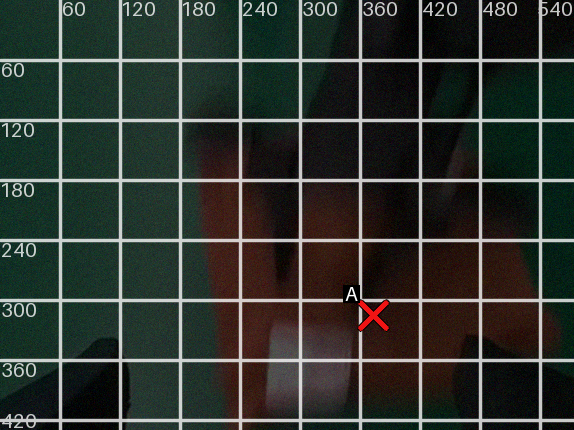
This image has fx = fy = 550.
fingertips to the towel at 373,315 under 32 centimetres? yes
